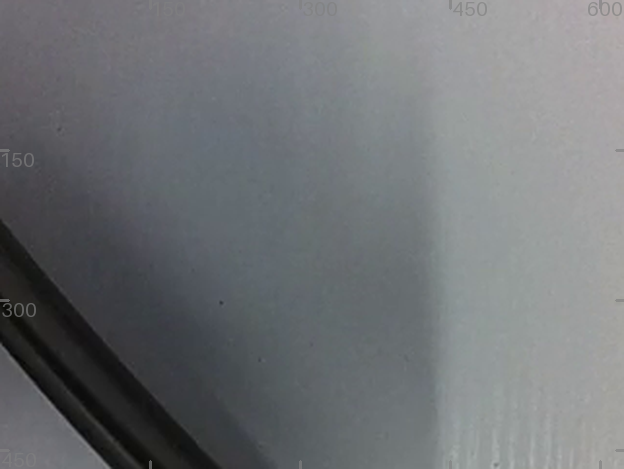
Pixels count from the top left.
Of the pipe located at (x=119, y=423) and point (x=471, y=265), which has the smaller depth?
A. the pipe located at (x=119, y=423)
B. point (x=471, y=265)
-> A. the pipe located at (x=119, y=423)
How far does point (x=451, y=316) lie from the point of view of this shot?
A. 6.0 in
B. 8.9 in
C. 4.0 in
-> A. 6.0 in
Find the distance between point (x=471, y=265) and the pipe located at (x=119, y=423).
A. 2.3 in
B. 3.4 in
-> B. 3.4 in
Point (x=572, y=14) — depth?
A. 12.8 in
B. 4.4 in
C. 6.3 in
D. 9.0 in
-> C. 6.3 in
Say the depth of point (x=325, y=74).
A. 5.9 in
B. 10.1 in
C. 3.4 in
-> A. 5.9 in
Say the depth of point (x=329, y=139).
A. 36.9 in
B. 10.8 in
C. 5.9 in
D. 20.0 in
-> C. 5.9 in
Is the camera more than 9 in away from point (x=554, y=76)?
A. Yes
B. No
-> B. No
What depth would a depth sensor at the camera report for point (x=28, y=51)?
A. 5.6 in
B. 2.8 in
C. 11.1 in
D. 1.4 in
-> A. 5.6 in
